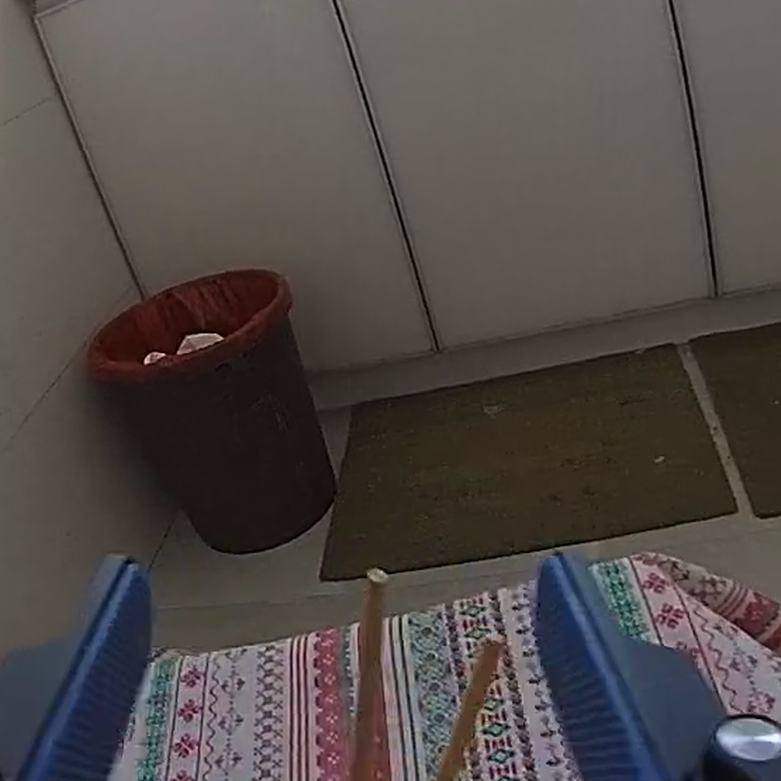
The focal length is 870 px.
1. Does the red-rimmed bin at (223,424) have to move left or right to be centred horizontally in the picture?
right
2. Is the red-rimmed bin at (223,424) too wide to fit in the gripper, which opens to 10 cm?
yes
